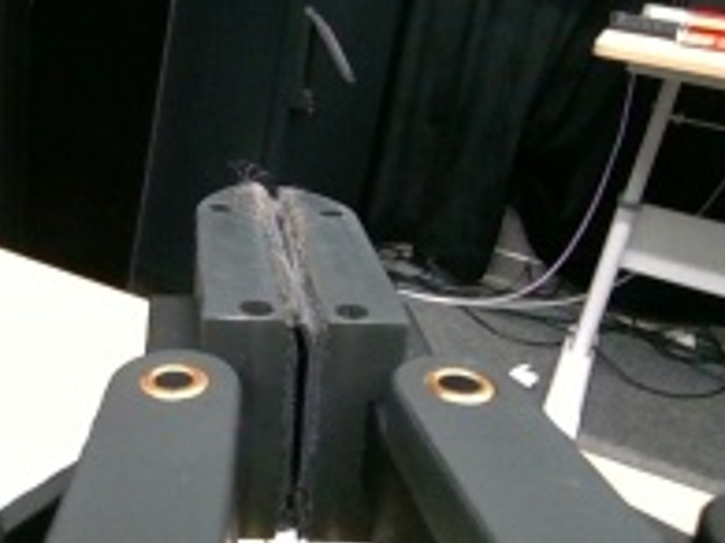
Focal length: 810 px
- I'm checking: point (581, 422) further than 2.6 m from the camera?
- no
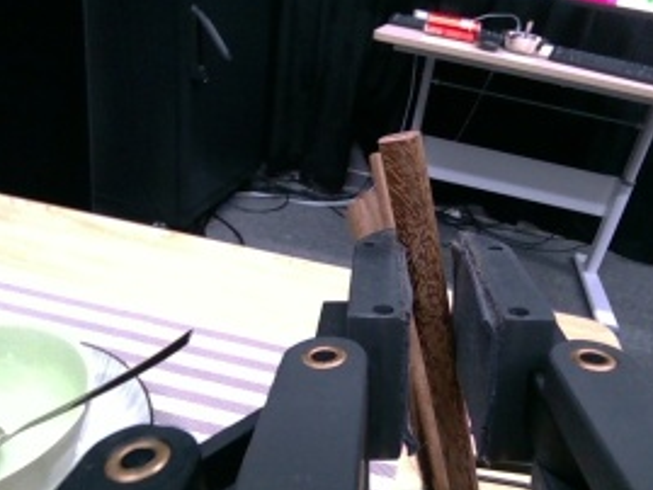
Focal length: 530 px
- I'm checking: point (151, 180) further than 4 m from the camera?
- no
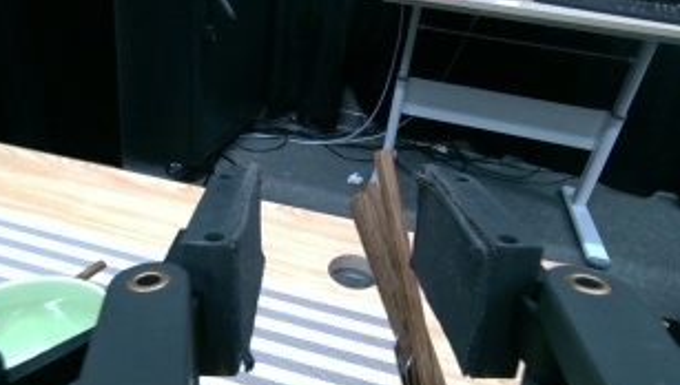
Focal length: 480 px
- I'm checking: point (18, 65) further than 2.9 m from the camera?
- no
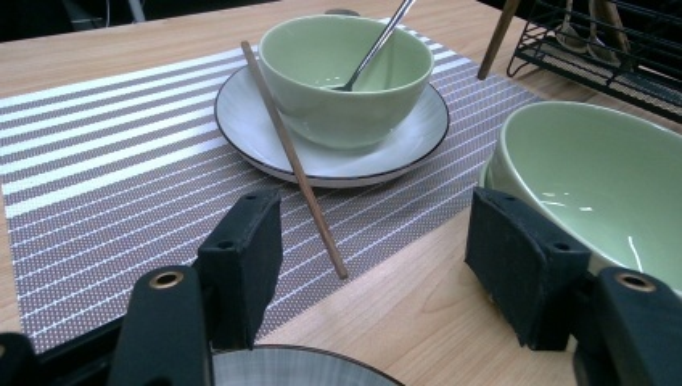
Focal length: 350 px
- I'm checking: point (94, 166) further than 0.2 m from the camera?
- yes
